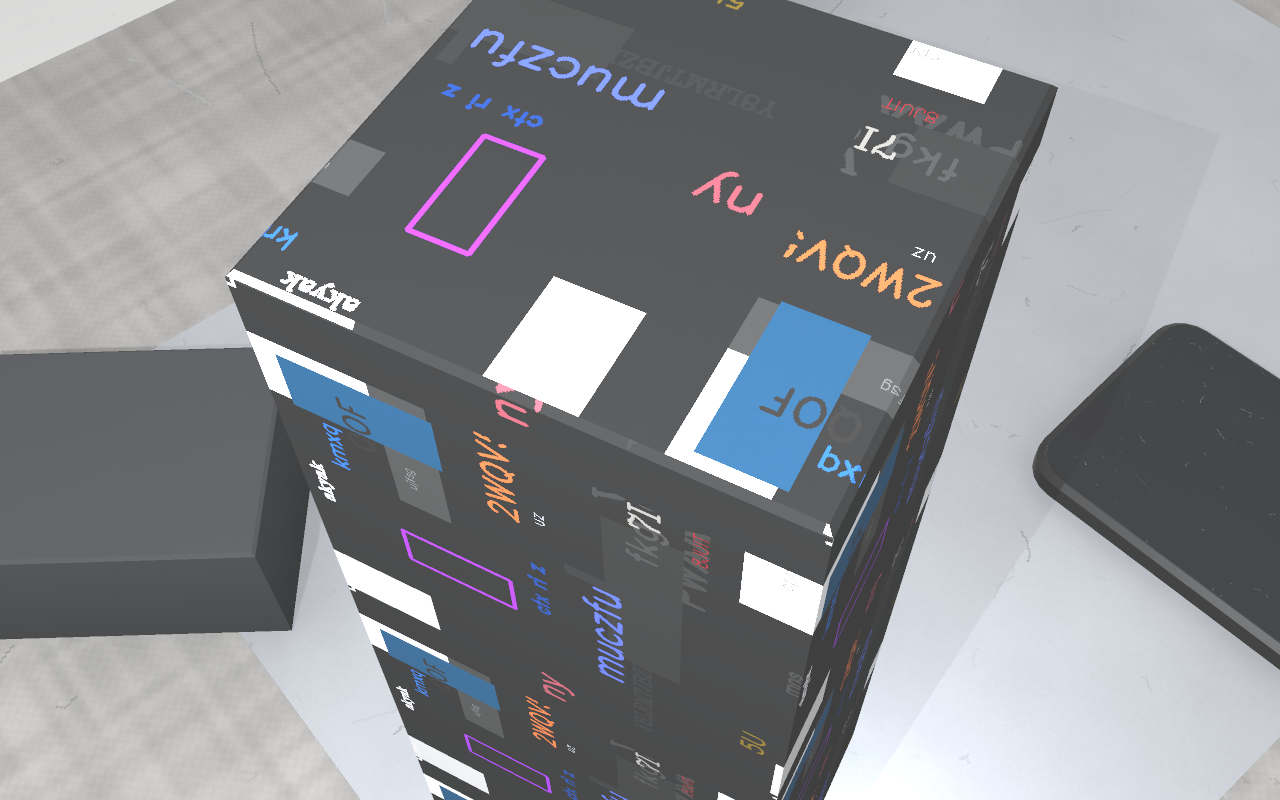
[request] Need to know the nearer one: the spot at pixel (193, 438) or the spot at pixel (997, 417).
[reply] The spot at pixel (193, 438) is closest.
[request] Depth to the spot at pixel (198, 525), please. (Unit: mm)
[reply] It's 302 mm away.
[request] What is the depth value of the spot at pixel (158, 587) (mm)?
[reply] Approximately 308 mm.
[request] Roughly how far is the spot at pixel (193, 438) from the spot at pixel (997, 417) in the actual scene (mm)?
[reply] 203 mm
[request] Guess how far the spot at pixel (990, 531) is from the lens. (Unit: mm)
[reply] The camera is 343 mm from the spot at pixel (990, 531).
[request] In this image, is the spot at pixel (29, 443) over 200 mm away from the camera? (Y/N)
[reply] Y
